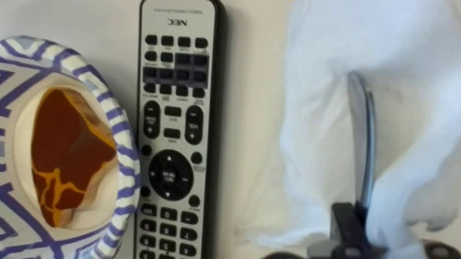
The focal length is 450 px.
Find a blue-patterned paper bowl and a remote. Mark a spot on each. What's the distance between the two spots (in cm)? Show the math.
Blue-patterned paper bowl: pixel (25, 64), depth ≈ 28.0 cm
Remote: pixel (182, 16), depth ≈ 23.5 cm
Difference in the image plane ≈ 10.9 cm
Depth difference = 28.0 - 23.5 = 4.5 cm
Distance = √(difference in the image plane² + depth difference²) = √(10.9² + 4.5²) = 11.8 cm
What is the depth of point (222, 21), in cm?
23.7
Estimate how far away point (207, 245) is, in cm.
27.4
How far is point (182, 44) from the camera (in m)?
0.236
